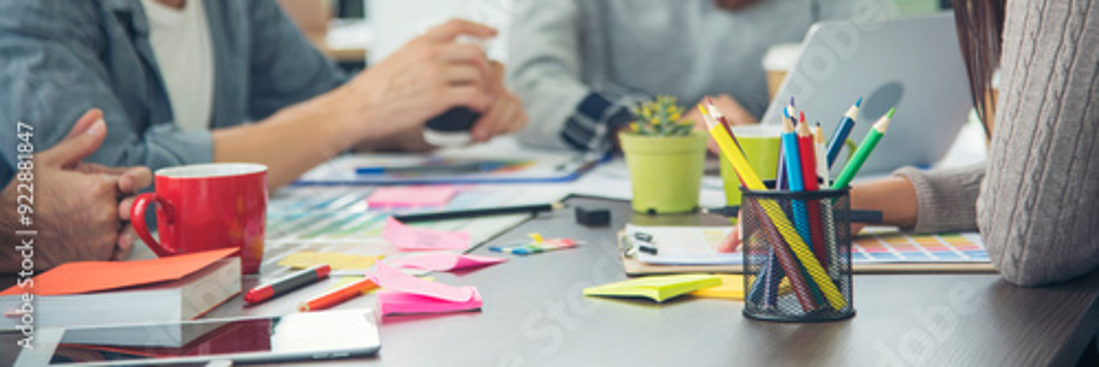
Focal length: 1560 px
what's the gap in depth from the green sticky note at (x=656, y=286) to the black pen at (x=478, y=212)
Use a full sentence.
=> Along the optical axis, the black pen at (x=478, y=212) is offset behind the green sticky note at (x=656, y=286) by 39.6 cm.
As seen in the photo, which lies farther from the camera: the red coffee mug at (x=207, y=209) or the yellow pencil at (x=774, y=212)? Use a full sentence.
=> Of the two, the red coffee mug at (x=207, y=209) and the yellow pencil at (x=774, y=212), the farther is the red coffee mug.
I'd like the distance from the camera to point (x=1089, y=277). Use a full sentence.
=> The distance from the camera to point (x=1089, y=277) comes out to 119.0 cm.
How much distance separates the camera from point (x=1095, y=152)? Use a full sentence.
=> From where the picture was taken, point (x=1095, y=152) is about 112.7 cm away.
Work out how far point (x=1084, y=137) is from the camera's viewpoint. Use a full sentence.
=> In this image, the depth of point (x=1084, y=137) is roughly 112.2 cm.
